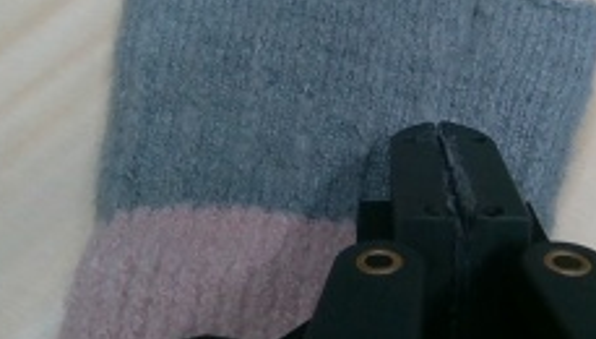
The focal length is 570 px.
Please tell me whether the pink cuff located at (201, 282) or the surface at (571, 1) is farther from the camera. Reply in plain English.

Of the pink cuff located at (201, 282) and the surface at (571, 1), the camera is farther from the surface at (571, 1).

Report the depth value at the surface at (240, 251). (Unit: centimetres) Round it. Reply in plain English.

The depth at the surface at (240, 251) is 10 centimeters.

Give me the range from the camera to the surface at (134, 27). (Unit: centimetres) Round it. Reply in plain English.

Looking through the camera, the surface at (134, 27) is about 13 centimeters away.

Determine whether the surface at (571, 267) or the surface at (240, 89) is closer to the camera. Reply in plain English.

Of the surface at (571, 267) and the surface at (240, 89), the camera is closer to the surface at (571, 267).

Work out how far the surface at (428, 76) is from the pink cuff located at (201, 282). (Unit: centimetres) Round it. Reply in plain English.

A string stretched from the surface at (428, 76) to the pink cuff located at (201, 282) would measure 6 centimeters.

